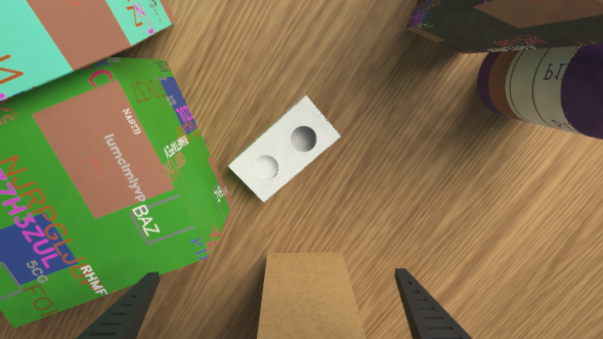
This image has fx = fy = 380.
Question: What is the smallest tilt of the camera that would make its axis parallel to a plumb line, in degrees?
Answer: 15°

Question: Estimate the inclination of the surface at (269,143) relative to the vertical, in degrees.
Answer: 90°

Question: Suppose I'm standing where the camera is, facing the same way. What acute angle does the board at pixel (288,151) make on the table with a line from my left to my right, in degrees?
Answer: 41°

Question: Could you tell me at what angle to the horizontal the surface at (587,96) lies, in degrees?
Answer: 68°

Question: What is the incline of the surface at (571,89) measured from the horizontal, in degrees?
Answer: 90°

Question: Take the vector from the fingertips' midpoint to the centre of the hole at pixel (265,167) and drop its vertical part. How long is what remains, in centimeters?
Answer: 2 cm

